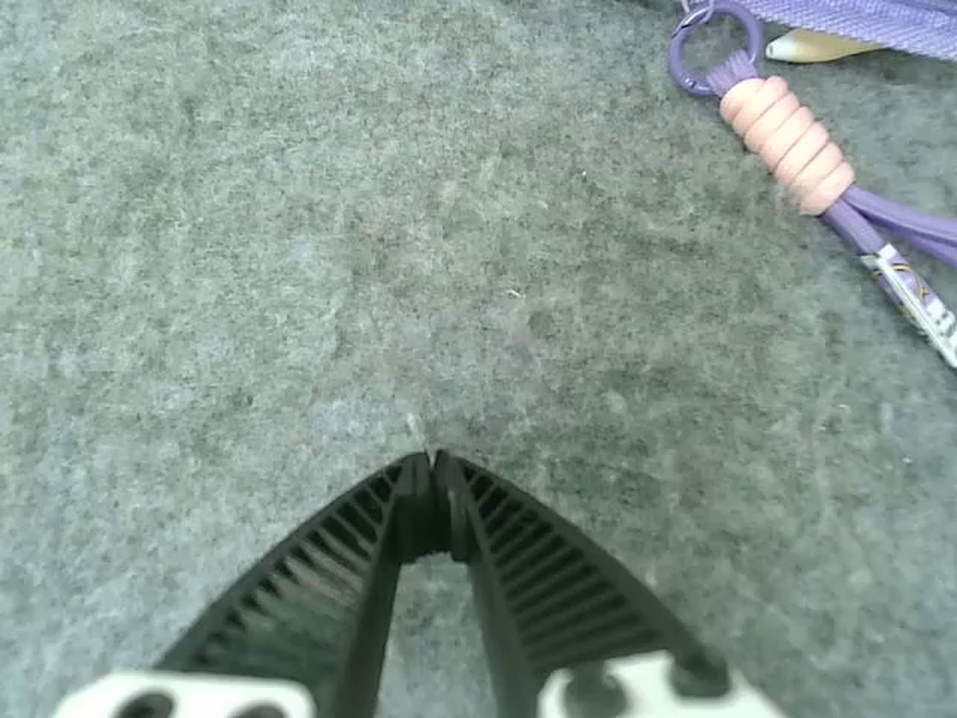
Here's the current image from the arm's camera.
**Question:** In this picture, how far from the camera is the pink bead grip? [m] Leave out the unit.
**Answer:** 0.172

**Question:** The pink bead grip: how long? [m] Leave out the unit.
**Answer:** 0.039

